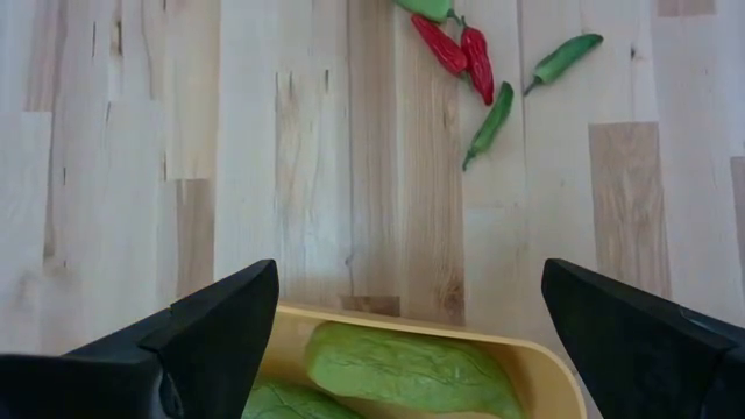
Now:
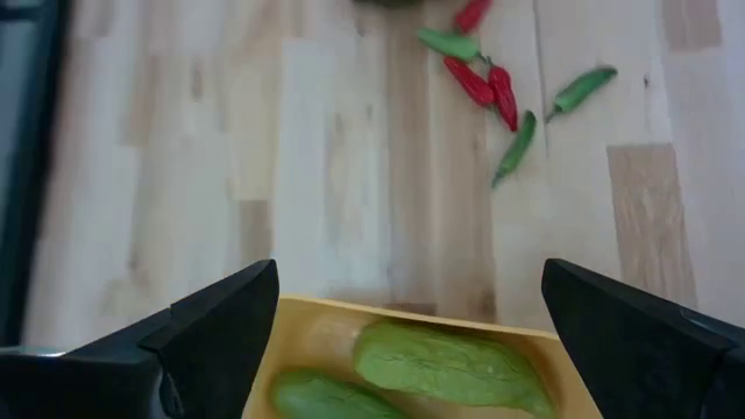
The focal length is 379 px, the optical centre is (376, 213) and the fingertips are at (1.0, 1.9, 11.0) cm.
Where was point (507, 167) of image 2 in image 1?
[479, 146]
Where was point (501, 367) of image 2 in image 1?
[468, 370]
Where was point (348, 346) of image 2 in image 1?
[299, 349]
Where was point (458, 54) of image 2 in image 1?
[427, 12]
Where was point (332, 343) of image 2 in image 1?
[279, 346]
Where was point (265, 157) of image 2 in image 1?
[205, 130]
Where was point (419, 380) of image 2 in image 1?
[379, 386]
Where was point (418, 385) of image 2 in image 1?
[378, 392]
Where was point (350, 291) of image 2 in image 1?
[303, 283]
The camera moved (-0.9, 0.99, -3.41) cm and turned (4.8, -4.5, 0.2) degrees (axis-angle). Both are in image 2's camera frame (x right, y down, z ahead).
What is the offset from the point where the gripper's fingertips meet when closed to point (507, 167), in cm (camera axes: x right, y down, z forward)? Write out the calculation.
In image 1: (479, 146)
Lens distortion: small, but the point shifts too little to triangulate reliably
Estimated depth ~ 28.2 cm
Right of the camera = (x - centre x) * depth / focal length = (507 - 376) * 28.2 / 379 = 9.7 cm
Down from the camera = (y - centre y) * depth / focal length = (167 - 213) * 28.2 / 379 = -3.4 cm
From the fingertips = (right, down, depth) - fingertips = (9.7, -3.4, 28.2) - (1.0, 1.9, 11.0) = (8.7, -5.3, 17.2) cm
If I closed now, would that point be between the fingertips? no
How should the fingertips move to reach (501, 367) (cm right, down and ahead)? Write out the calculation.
In image 1: (468, 370)
Lens distortion: small
Corrected for the turn = (468, 370) rotated by (-4.8, 4.5, -0.2) degrees = (505, 412)
Shift in y = 412 - 367 = 45 px
Pixels from centre = 412 - 213 = 199 px
Depth = (focal length * move down - pixels from centre * move ahead) / shift = (379 * 0.99 - 199 * (-3.41)) / 45 = (375.21 - (-678.59)) / 45 = 1053.8 / 45 = 23.4 cm
Right of the camera = (x - centre x) * depth / focal length = (501 - 376) * 23.4 / 379 = 7.7 cm
Down from the camera = (y - centre y) * depth / focal length = (367 - 213) * 23.4 / 379 = 9.5 cm
From the fingertips = (right, down, depth) - fingertips = (7.7, 9.5, 23.4) - (1.0, 1.9, 11.0) = (6.7, 7.6, 12.4) cm
If I closed now, would that point be between the fingertips? no
